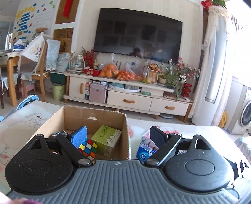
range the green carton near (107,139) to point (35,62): 1.4 metres.
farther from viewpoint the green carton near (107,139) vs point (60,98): Point (60,98).
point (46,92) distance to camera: 1.6 metres.
